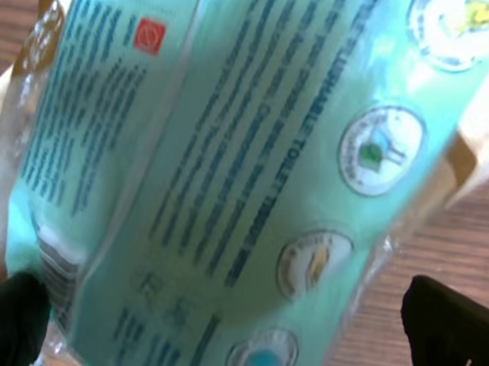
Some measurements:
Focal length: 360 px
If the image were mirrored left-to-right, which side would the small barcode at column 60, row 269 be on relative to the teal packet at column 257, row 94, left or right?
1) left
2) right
2
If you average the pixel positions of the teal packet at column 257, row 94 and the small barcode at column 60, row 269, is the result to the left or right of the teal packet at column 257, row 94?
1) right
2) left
2
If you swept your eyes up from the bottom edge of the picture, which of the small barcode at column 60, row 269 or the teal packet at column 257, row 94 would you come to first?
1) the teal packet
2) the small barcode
2
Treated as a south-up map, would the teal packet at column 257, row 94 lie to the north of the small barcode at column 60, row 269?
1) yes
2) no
2
